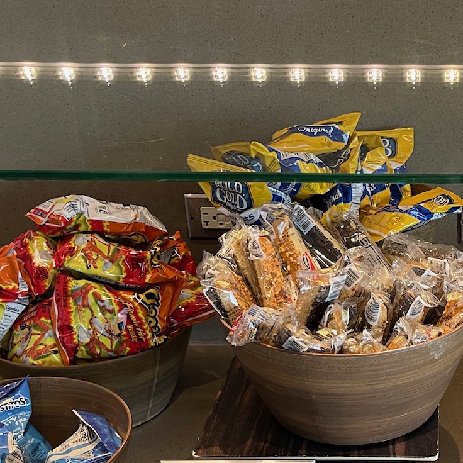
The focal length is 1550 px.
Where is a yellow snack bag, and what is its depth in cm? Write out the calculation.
Pixel: (407, 211)
Opposite edges: (362, 223), (462, 199)
Size in the image = √((462 − 362)² + (223 − 199)²) = 103 px
Real size ≈ 12.3 cm
Depth = focal length × real size / size in the image = 1550 × 12.3 / 103 = 185.1 cm
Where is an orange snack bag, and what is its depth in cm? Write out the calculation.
Pixel: (109, 317)
Opposite edges: (55, 318), (169, 316)
Size in the image = √((169 − 55)² + (318 − 316)²) = 114 px
Real size ≈ 14.7 cm
Depth = focal length × real size / size in the image = 1550 × 14.7 / 114 = 199.9 cm
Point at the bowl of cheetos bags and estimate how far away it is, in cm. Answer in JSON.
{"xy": [85, 301], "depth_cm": 197.5}
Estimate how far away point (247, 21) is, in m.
1.860
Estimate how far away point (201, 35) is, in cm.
181.9
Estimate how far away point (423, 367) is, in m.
1.754
